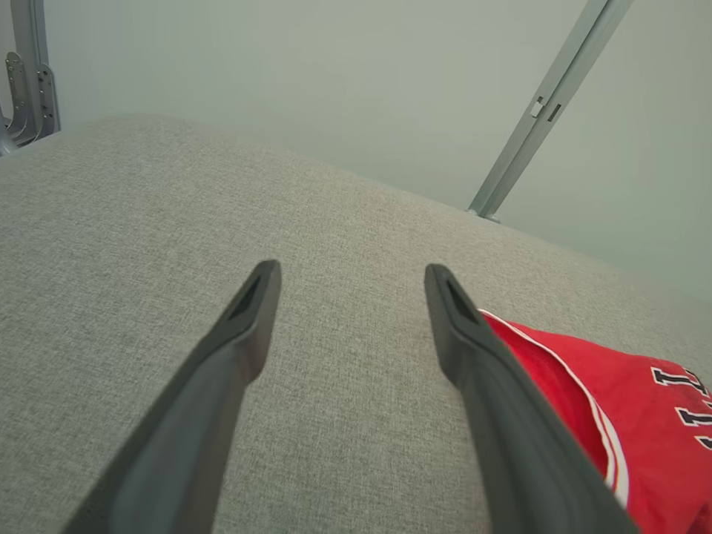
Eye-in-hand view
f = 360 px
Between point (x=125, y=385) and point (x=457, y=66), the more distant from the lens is point (x=457, y=66).
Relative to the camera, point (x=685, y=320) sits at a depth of 0.431m.
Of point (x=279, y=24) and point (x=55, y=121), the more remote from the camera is point (x=55, y=121).
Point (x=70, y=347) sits 0.168m from the camera.
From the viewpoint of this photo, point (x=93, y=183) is 0.265m away.
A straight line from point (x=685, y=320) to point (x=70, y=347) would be 0.600m long.
